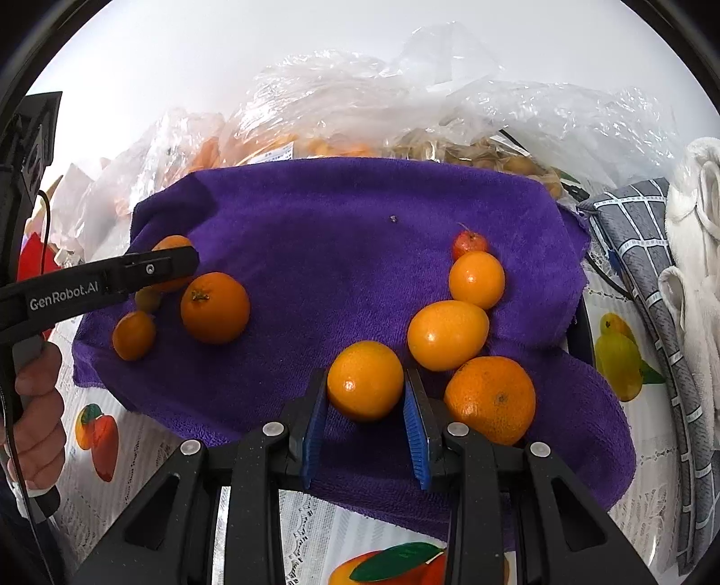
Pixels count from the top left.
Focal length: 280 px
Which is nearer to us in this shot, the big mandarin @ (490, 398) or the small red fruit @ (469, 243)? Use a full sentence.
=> For the big mandarin @ (490, 398) versus the small red fruit @ (469, 243), closer to the camera is the big mandarin.
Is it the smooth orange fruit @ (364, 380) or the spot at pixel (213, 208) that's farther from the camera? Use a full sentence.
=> Of the pair the smooth orange fruit @ (364, 380) and the spot at pixel (213, 208), the one farther out is the spot at pixel (213, 208).
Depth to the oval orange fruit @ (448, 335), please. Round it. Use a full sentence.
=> The range from the camera to the oval orange fruit @ (448, 335) is 4 inches.
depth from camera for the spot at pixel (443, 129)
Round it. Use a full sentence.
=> The camera depth at the spot at pixel (443, 129) is 7 inches.
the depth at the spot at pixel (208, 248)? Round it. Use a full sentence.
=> The camera depth at the spot at pixel (208, 248) is 8 inches.
